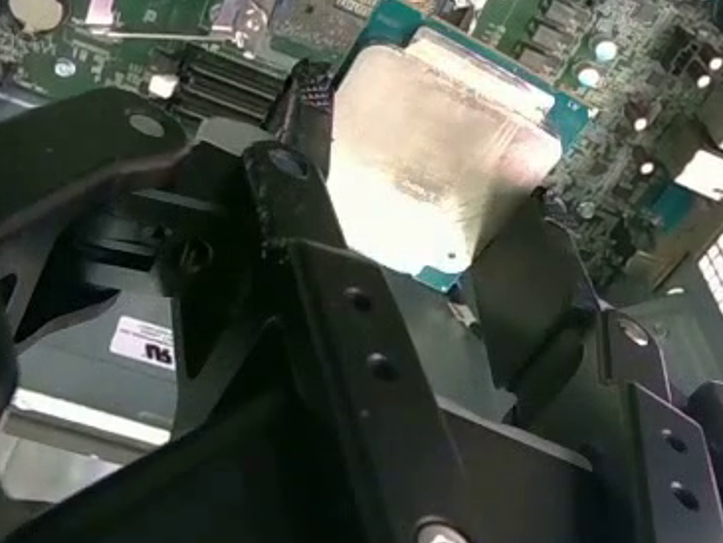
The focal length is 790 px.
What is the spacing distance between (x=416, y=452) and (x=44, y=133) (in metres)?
0.057

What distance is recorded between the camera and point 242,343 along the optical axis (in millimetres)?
94

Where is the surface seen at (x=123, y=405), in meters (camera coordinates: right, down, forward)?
(-0.067, 0.037, 0.225)

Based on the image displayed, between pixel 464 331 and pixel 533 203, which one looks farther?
pixel 464 331

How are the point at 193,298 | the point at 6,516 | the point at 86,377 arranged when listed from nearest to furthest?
the point at 6,516 < the point at 193,298 < the point at 86,377

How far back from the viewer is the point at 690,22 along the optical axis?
291 millimetres

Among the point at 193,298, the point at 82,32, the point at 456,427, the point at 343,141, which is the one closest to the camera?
the point at 456,427

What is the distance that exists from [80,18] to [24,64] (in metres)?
0.033

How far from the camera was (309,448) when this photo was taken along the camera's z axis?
0.074 meters

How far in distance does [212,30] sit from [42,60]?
73 millimetres

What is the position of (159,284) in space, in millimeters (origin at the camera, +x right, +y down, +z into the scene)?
(-27, 2, 106)

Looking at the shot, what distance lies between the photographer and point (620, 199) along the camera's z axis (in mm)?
344

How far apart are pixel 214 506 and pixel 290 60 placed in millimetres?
259

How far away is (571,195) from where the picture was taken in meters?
0.343

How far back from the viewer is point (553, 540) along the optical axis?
0.078 metres

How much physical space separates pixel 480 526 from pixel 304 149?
6.8 cm

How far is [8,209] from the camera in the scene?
78 millimetres

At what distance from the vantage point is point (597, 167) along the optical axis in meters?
0.334

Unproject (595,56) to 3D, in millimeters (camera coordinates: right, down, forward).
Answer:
(91, -84, 300)

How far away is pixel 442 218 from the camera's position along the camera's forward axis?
0.152 meters

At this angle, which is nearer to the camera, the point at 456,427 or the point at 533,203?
the point at 456,427

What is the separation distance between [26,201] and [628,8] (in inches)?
10.42

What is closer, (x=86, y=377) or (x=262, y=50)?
(x=86, y=377)
